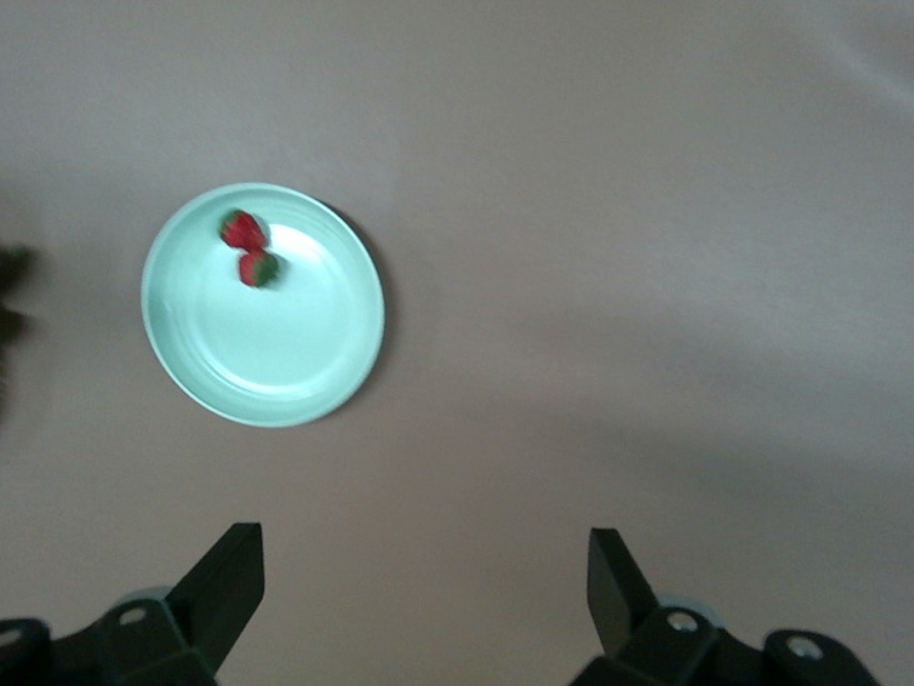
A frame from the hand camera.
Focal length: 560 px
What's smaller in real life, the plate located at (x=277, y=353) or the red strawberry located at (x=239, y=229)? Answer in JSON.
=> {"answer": "red strawberry"}
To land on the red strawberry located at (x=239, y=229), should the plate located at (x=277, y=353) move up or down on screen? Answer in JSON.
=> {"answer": "up"}
